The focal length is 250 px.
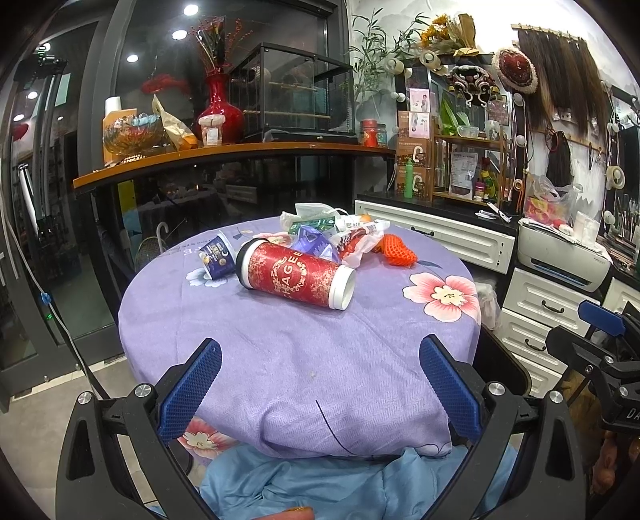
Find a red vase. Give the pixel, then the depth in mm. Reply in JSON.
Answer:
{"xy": [220, 108], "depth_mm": 877}

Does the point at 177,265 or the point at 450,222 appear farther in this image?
the point at 450,222

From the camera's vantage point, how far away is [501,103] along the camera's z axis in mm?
741

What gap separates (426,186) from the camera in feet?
3.79

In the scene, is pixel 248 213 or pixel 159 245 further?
pixel 248 213

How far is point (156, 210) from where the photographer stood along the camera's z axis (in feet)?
4.54

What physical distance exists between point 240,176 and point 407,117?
1830 millimetres

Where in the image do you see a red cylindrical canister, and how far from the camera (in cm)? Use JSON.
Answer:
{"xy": [294, 275], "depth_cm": 34.1}

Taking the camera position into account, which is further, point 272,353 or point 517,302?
point 517,302

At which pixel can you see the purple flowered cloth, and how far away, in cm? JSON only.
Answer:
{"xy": [280, 359], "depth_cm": 26.4}

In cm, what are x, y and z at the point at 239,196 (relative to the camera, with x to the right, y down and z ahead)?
(-77.4, -68.7, 218.3)

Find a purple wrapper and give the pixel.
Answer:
(311, 244)

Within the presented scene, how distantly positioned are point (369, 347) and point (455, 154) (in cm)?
111.4

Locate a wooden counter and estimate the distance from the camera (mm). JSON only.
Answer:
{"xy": [224, 153], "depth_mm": 726}

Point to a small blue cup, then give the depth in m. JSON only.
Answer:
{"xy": [217, 256], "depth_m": 0.423}

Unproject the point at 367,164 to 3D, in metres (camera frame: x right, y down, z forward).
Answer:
(0.319, -0.720, 1.580)

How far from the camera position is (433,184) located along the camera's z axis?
1.11 metres

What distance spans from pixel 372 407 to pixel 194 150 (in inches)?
32.17

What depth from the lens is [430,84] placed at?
972 millimetres

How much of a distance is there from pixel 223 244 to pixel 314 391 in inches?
12.53

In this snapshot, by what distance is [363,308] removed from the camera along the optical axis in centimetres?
35.8

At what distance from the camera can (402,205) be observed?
40.75 inches

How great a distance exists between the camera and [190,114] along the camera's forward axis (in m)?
1.11
